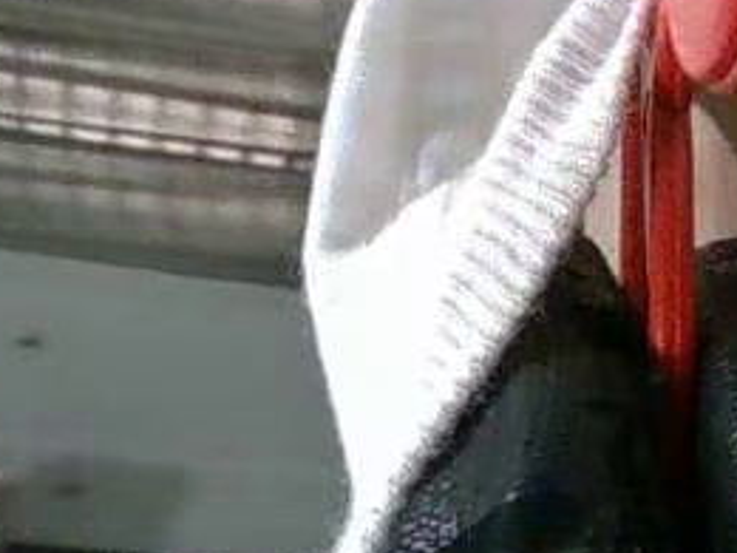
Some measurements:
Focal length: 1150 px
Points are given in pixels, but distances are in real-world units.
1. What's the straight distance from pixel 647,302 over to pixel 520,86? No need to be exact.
2 cm.
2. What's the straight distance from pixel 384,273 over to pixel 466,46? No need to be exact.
2 cm.
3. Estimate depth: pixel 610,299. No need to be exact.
8 cm.
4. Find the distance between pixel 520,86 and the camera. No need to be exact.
9 cm.
